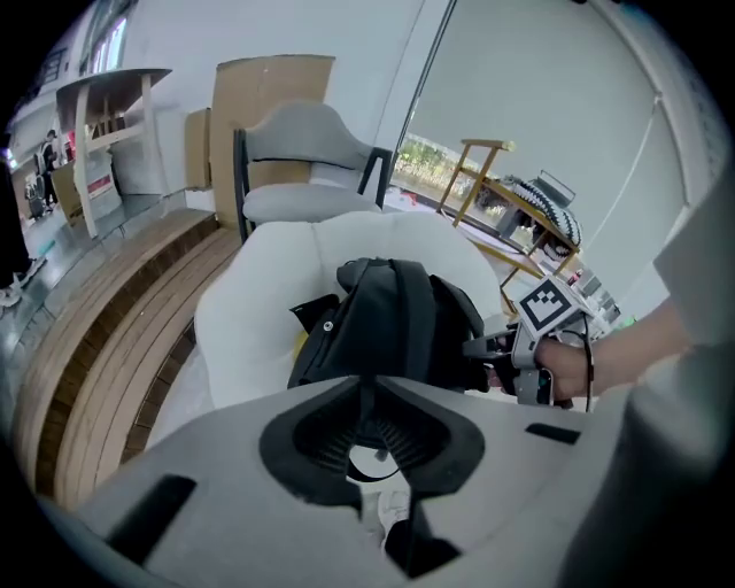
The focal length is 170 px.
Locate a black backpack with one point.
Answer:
(396, 322)

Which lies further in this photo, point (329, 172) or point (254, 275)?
point (329, 172)

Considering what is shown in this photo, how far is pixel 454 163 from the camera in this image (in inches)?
32.10

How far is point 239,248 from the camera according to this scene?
72.9 cm

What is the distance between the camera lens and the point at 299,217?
40.7 centimetres

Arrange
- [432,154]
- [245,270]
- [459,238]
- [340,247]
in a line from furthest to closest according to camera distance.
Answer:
[432,154] → [459,238] → [340,247] → [245,270]

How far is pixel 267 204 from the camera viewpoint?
1.278 feet

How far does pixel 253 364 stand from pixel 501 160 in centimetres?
137.9

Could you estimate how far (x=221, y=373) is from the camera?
0.25 meters

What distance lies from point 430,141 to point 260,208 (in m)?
0.91

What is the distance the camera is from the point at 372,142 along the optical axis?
60.8cm

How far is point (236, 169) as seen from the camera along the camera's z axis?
323mm

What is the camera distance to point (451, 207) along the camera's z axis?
3.312 ft

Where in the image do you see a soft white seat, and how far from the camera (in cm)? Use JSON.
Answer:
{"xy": [252, 309], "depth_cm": 32.9}

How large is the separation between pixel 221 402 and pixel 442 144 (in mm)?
1291

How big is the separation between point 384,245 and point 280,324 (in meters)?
0.35

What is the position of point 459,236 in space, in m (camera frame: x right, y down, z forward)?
(0.310, -0.195, 0.521)

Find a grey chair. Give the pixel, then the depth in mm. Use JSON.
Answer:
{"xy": [303, 161], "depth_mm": 615}

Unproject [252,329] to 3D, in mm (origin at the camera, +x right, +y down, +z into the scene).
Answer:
(-240, 73, 318)

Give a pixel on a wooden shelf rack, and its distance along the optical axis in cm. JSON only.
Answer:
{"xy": [505, 195], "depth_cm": 43.6}

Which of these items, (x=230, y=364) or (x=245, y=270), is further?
(x=245, y=270)
